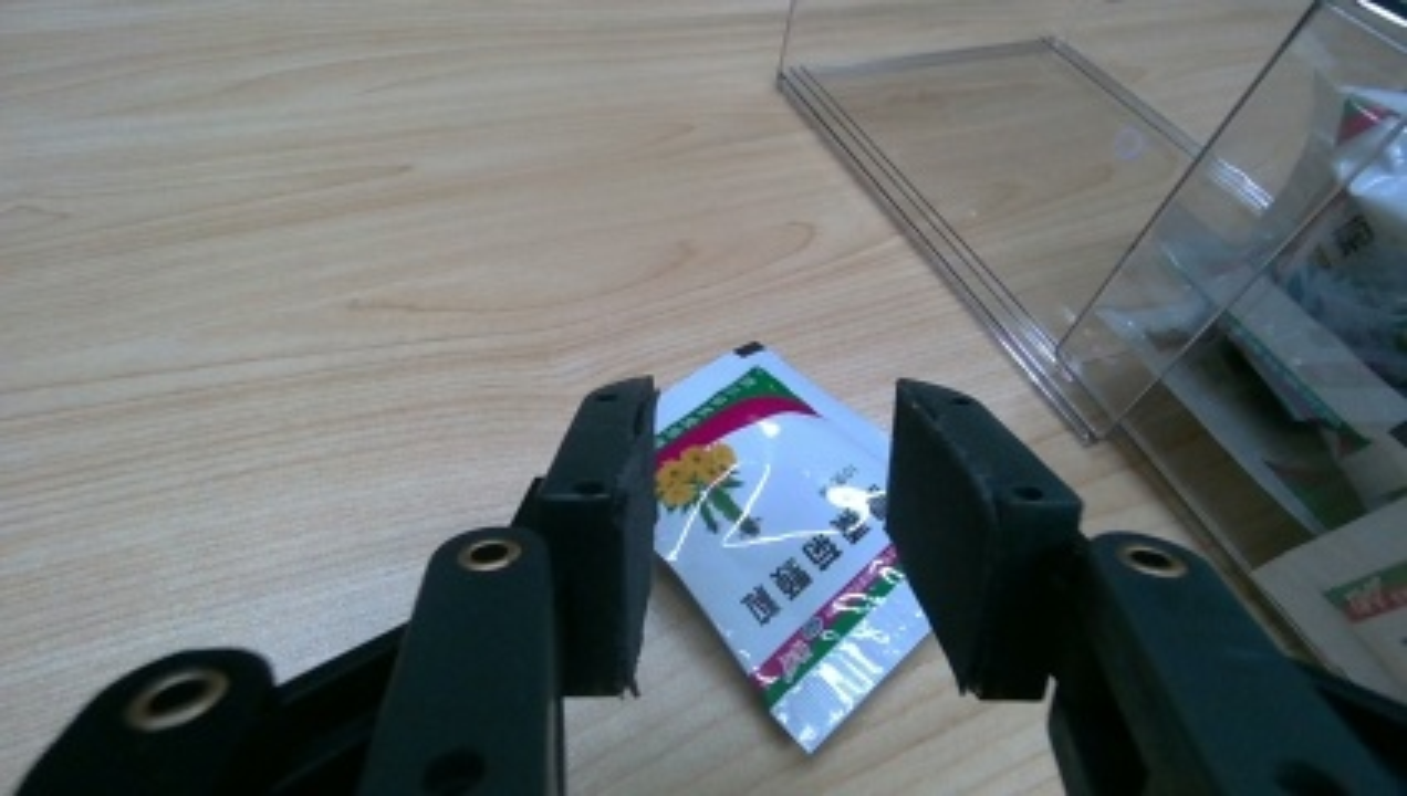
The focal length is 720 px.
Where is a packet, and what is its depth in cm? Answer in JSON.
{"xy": [774, 545], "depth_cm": 15.4}
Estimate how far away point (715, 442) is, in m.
0.169
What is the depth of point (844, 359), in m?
0.201
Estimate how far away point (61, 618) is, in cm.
13.7
